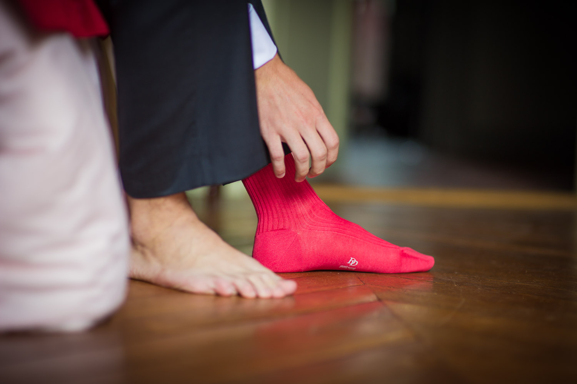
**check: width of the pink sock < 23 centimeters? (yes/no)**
yes

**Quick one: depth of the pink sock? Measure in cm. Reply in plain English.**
It's roughly 80.0 centimeters from the lens.

